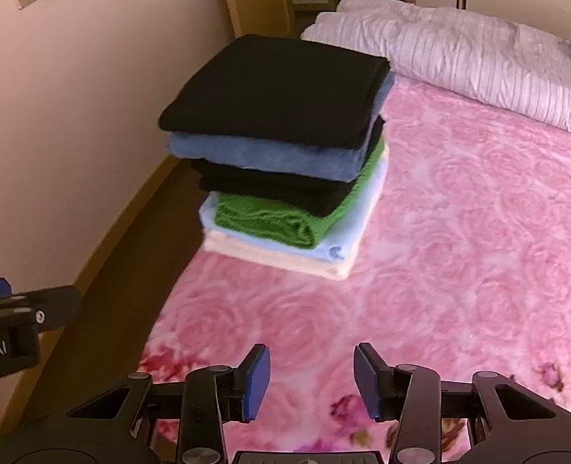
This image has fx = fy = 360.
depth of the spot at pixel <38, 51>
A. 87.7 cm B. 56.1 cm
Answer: A. 87.7 cm
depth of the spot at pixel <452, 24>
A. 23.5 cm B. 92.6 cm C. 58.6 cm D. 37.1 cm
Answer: B. 92.6 cm
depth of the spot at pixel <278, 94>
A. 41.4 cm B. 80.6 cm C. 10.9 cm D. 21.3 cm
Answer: A. 41.4 cm
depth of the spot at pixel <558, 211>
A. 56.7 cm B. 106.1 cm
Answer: A. 56.7 cm
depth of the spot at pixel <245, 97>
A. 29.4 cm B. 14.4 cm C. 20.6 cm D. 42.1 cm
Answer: D. 42.1 cm
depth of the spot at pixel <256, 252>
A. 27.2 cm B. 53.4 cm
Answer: B. 53.4 cm
